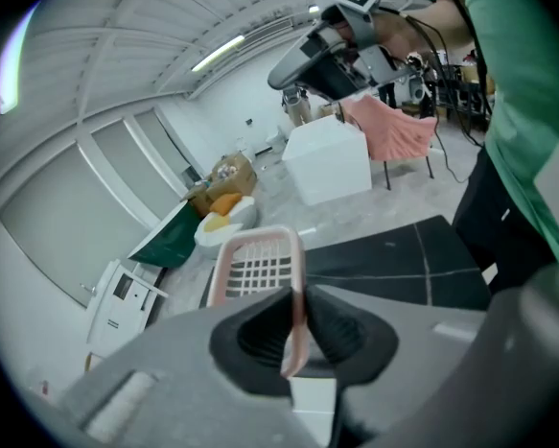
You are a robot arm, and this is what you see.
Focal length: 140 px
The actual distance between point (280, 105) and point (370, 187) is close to 361 cm.
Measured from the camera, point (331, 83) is 13 cm away.
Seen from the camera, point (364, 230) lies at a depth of 105 cm.
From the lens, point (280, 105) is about 325 cm away.
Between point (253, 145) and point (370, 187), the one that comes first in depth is point (370, 187).
